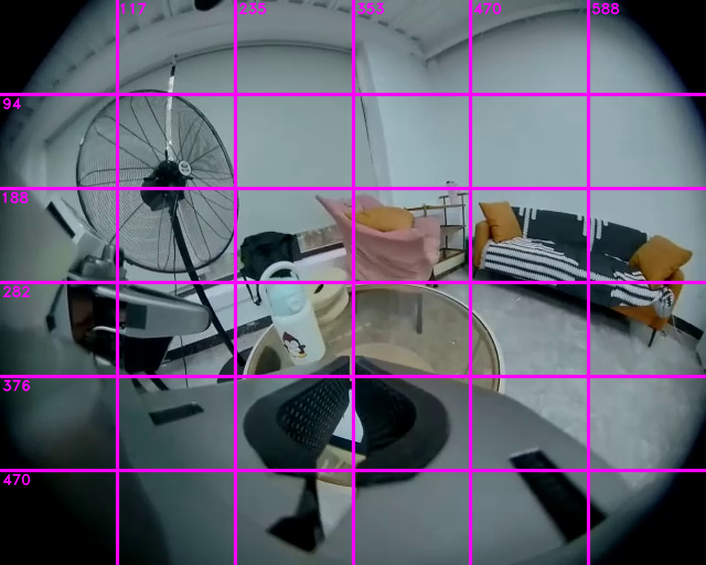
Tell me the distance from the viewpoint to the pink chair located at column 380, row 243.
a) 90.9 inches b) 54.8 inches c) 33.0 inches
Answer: c
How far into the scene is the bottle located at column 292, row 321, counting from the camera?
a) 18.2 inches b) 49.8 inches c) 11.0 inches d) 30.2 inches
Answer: c
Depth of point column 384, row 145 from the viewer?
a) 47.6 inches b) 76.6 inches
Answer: a
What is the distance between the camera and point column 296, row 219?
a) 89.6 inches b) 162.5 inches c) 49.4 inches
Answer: c
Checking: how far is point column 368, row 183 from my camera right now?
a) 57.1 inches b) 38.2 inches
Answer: a
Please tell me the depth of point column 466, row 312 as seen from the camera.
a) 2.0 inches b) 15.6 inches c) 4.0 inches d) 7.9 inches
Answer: b
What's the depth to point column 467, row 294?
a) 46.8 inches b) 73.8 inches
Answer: a
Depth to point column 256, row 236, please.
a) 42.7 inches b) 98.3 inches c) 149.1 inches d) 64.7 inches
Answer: a
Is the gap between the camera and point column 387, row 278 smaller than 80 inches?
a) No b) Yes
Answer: b
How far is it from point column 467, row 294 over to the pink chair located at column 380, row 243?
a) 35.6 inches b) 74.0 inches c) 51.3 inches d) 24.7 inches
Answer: a
